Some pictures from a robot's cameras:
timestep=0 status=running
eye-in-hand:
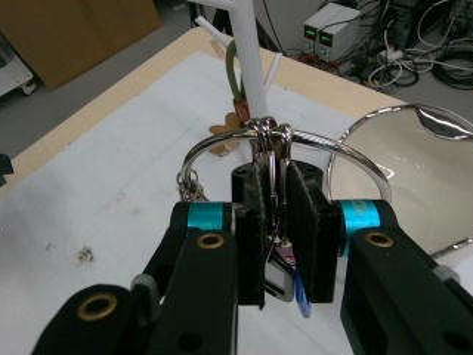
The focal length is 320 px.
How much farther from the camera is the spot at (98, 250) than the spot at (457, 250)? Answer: Approx. 151 millimeters
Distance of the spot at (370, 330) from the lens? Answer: Approx. 62 millimeters
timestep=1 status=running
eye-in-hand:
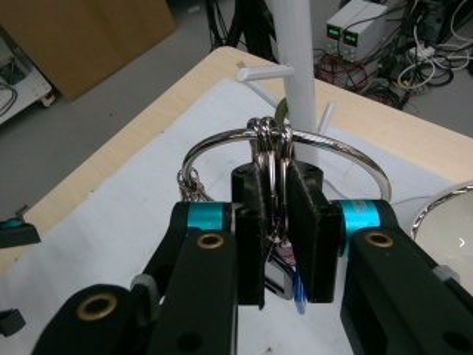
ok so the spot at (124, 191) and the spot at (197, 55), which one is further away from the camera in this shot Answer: The spot at (197, 55)
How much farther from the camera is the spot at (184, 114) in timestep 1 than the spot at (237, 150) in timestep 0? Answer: 74 millimeters
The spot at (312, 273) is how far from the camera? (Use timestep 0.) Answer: Approx. 81 millimeters
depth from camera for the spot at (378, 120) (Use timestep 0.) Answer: Approx. 272 millimeters
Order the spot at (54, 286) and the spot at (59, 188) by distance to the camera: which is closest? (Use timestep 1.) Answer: The spot at (54, 286)
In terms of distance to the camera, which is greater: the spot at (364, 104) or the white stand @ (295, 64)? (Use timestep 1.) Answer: The spot at (364, 104)
